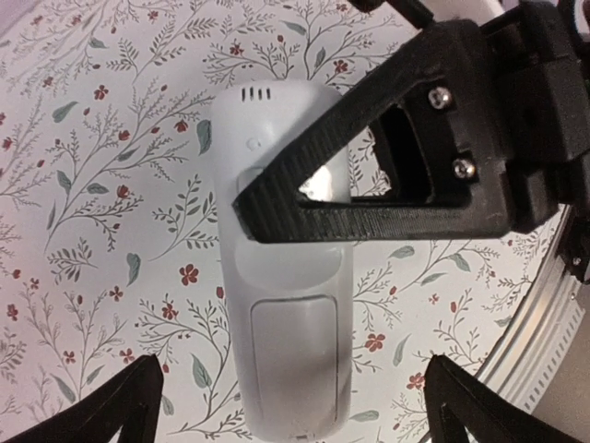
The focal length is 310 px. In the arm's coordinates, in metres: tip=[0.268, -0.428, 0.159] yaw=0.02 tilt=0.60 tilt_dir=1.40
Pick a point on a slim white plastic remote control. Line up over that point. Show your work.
Slim white plastic remote control: at (288, 291)
Going straight down, the gripper lands at: (292, 376)
Gap right in the picture ~ -0.002 m
Gap up in the picture ~ 0.030 m
Picture right, in the arm's axes = (cos(yaw), sin(yaw)) = (cos(0.02), sin(0.02)) = (1.000, 0.020)
Picture up, in the arm's axes = (-sin(yaw), cos(yaw)) = (-0.020, 1.000)
Move = gap right * picture right + gap up * picture up = -0.002 * (1.000, 0.020) + 0.030 * (-0.020, 1.000) = (-0.003, 0.030) m
New position = tip + move = (0.268, -0.428) + (-0.003, 0.030) = (0.265, -0.398) m
Length of the move = sqrt((-0.003)**2 + 0.030**2) = 0.030 m
Lined up before the move (within 0.02 m)? 0.030 >= 0.02, so no
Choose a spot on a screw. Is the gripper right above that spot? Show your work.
Screw: at (439, 96)
Going straight down, the gripper lands at: (292, 376)
Gap right in the picture ~ 0.036 m
Gap up in the picture ~ 0.081 m
Picture right, in the arm's axes = (cos(yaw), sin(yaw)) = (cos(0.02), sin(0.02)) = (1.000, 0.020)
Picture up, in the arm's axes = (-sin(yaw), cos(yaw)) = (-0.020, 1.000)
Move = gap right * picture right + gap up * picture up = 0.036 * (1.000, 0.020) + 0.081 * (-0.020, 1.000) = (0.034, 0.082) m
New position = tip + move = (0.268, -0.428) + (0.034, 0.082) = (0.302, -0.346) m
Length of the move = sqrt(0.034**2 + 0.082**2) = 0.089 m
Lined up (within 0.02 m)? 0.089 >= 0.02, so no
